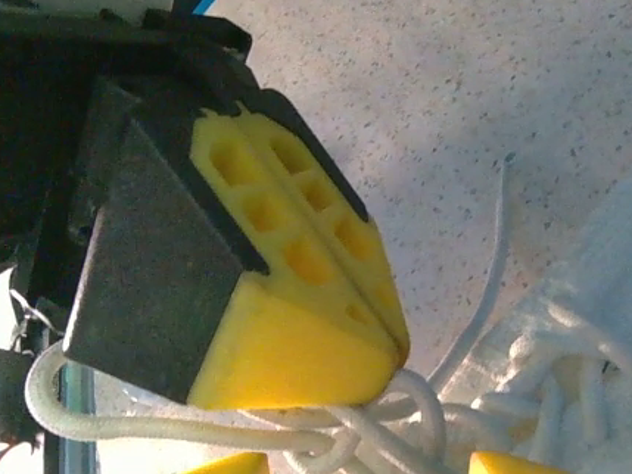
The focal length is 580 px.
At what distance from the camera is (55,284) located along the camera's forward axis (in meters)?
0.135

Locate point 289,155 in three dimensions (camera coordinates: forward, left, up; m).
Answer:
(0.133, 0.006, 0.018)

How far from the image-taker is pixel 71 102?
0.114 meters

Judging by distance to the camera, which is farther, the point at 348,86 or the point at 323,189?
the point at 348,86

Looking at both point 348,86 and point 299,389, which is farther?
point 348,86

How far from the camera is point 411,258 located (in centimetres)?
24.7

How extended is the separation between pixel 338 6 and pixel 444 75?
134 millimetres

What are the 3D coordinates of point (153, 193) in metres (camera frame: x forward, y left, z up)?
(0.103, 0.028, 0.007)

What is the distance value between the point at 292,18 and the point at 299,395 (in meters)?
0.363

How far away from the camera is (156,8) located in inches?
5.60

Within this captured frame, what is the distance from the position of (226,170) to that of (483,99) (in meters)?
0.175

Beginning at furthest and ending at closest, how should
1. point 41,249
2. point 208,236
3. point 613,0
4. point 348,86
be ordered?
point 348,86 > point 613,0 > point 41,249 > point 208,236

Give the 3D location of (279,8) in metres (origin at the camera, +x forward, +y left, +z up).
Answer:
(0.447, 0.027, 0.172)

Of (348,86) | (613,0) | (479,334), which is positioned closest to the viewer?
(479,334)

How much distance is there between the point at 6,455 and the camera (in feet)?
1.459

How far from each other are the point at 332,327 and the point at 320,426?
0.031 meters

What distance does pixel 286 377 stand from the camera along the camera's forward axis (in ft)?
0.361

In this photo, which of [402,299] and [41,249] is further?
[402,299]

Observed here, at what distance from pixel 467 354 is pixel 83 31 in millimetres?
121

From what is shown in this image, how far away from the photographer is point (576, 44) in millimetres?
233

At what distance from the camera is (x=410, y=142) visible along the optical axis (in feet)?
0.916

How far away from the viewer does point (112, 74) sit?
117 mm

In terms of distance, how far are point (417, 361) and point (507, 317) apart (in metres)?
0.072
